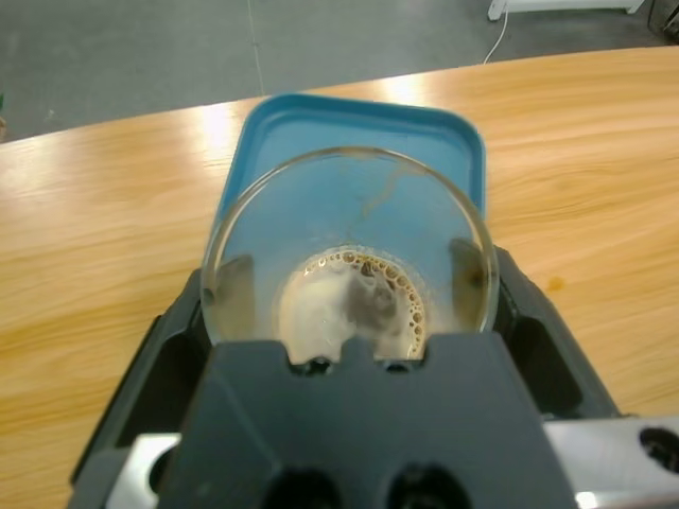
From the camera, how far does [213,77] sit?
1.263 metres

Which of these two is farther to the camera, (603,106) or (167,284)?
(603,106)

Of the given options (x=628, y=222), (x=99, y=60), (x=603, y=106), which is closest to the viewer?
(x=628, y=222)

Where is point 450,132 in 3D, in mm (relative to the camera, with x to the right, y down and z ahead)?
(75, -104, 229)

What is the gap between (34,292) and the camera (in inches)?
7.72

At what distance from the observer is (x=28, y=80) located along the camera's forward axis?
50.07 inches

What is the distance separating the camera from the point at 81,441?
0.170m

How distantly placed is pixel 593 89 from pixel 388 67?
4.054 feet

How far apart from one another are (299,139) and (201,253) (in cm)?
10.8

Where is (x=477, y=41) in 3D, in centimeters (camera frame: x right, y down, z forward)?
(55.4, -98.5, 131.9)

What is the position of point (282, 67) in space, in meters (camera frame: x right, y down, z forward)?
(-0.260, -0.844, 1.278)

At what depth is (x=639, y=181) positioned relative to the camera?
22.4cm

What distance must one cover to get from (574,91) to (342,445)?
0.326m

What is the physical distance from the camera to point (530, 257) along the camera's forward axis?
0.205 meters

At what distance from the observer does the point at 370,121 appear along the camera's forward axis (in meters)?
0.234

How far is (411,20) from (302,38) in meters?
0.479

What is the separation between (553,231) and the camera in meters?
0.211

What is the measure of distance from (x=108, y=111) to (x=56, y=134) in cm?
132.0

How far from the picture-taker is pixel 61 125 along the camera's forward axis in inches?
47.03

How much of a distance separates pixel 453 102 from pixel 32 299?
32.4 cm

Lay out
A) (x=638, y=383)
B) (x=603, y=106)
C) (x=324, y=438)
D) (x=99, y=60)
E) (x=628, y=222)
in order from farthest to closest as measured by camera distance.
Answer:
(x=99, y=60) > (x=603, y=106) > (x=628, y=222) > (x=638, y=383) > (x=324, y=438)

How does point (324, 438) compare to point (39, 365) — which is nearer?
point (324, 438)

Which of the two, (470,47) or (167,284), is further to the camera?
(470,47)
